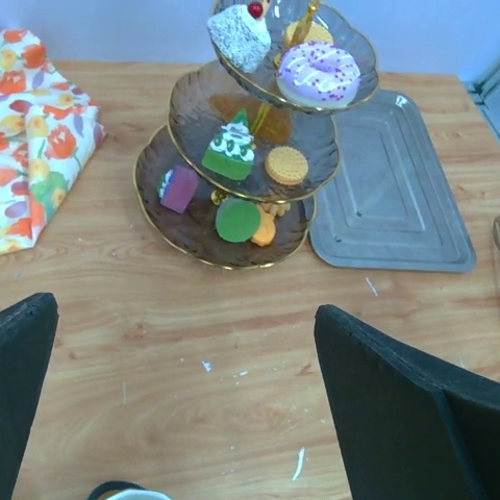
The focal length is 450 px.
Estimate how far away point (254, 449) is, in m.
0.46
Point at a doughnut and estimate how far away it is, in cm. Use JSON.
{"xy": [318, 72], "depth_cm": 35.8}
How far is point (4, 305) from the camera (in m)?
0.48
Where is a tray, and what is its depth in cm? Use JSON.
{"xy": [389, 224], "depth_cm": 64.5}
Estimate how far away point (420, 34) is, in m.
0.77
